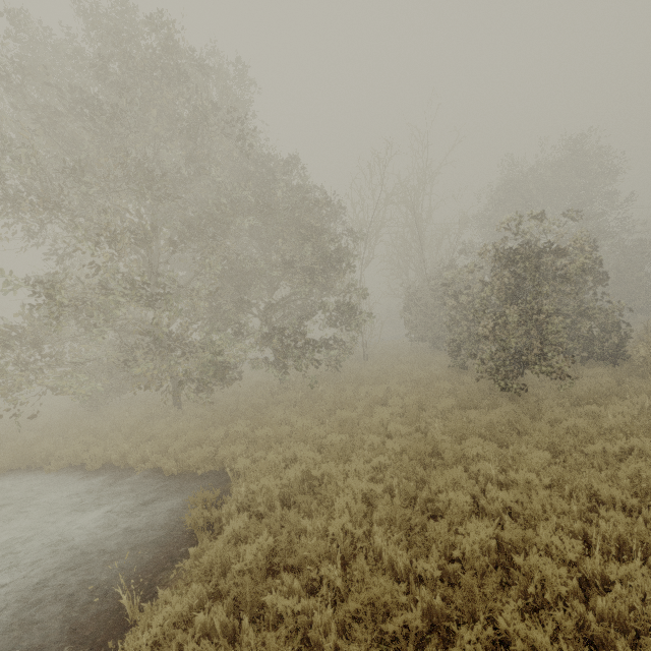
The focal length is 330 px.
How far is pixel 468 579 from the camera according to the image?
12.1 ft

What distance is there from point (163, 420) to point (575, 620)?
13.7 metres

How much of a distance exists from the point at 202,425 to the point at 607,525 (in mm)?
11287

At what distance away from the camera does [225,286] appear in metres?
15.1

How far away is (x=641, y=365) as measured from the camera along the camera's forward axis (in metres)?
11.6

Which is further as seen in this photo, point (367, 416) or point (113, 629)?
point (367, 416)

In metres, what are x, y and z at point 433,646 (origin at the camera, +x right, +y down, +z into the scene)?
(1.12, 3.33, 3.38)

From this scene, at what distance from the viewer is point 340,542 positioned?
4.96 m

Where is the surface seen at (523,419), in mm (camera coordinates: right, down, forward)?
(4943, 2351, 8133)

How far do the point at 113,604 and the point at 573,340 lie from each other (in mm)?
16210

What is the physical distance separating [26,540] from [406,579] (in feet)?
25.9

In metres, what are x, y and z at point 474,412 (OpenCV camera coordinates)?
(4.37, 2.55, 9.54)

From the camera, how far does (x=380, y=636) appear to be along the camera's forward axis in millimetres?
3506

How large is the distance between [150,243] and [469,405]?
38.0ft

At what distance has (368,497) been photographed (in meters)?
6.53

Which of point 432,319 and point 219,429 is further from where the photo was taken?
point 432,319

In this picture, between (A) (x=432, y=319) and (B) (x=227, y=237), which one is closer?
(B) (x=227, y=237)

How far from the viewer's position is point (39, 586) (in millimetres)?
5387

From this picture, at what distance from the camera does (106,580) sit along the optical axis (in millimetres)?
5273

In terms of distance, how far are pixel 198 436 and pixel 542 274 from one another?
12546 millimetres

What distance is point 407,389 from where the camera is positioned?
13867 mm

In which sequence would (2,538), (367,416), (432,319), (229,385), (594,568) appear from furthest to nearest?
(432,319) > (229,385) > (367,416) > (2,538) > (594,568)

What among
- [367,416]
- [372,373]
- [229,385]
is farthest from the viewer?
[372,373]
